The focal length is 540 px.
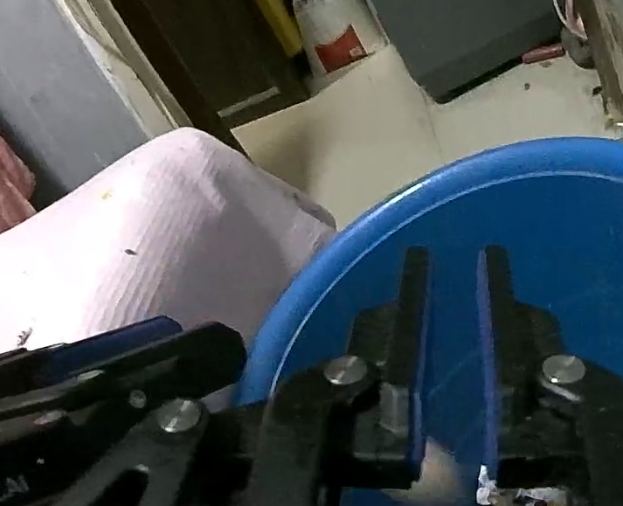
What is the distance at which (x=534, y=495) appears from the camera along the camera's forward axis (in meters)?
0.384

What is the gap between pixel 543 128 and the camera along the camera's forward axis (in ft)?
3.027

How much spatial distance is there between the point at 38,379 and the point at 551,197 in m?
0.271

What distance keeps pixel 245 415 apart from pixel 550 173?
24.8cm

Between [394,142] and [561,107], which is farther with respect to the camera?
[394,142]

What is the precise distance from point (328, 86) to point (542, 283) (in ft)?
4.454

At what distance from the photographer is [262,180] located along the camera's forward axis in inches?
16.01

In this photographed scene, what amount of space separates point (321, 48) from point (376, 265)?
139.9 centimetres

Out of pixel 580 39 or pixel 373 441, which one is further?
pixel 580 39

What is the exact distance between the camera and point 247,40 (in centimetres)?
150.6

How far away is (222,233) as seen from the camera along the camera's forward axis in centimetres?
35.1

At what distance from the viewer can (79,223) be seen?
34.9 centimetres

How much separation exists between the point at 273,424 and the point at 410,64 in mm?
1135

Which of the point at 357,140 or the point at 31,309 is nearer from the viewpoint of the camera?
the point at 31,309

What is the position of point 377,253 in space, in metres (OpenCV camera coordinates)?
(0.041, 0.000, 0.339)

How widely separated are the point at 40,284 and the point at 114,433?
0.785 ft

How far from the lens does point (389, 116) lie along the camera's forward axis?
1.280 metres

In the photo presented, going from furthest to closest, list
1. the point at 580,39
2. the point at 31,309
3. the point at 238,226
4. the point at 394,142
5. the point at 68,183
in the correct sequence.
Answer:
the point at 394,142
the point at 580,39
the point at 68,183
the point at 238,226
the point at 31,309

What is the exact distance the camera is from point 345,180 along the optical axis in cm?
120.9

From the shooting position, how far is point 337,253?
1.116 feet

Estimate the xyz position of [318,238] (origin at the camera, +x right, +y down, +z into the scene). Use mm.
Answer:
(5, -12, 422)

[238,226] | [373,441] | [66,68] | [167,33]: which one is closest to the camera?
[373,441]

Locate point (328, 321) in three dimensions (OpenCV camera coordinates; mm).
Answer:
(10, 43, 337)
